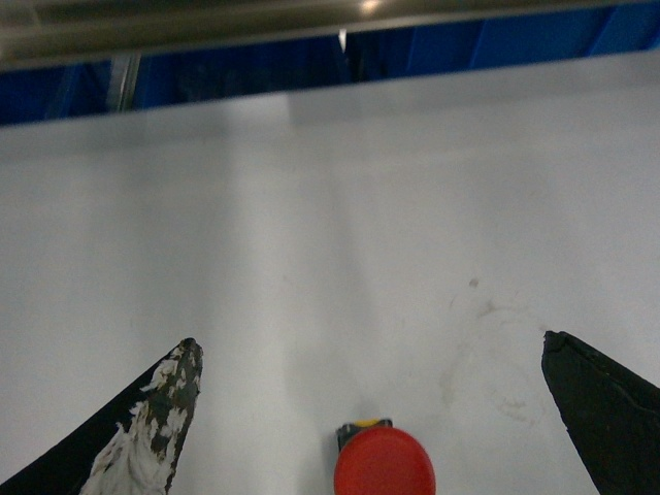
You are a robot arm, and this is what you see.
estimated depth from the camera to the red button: 15.1 cm
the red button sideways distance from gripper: right by 0.8 cm
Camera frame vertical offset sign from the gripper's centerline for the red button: down
